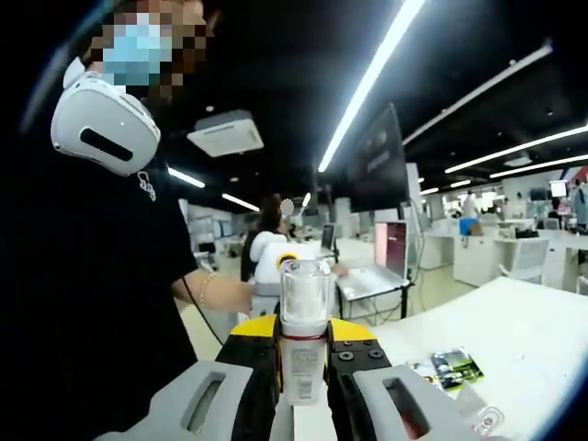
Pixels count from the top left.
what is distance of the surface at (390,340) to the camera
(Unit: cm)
Close to 52 cm.
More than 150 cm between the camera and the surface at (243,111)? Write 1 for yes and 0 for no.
1
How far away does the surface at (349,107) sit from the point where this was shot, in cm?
It's 206 cm away.
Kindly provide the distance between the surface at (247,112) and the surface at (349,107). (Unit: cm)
That's roughly 134 cm.
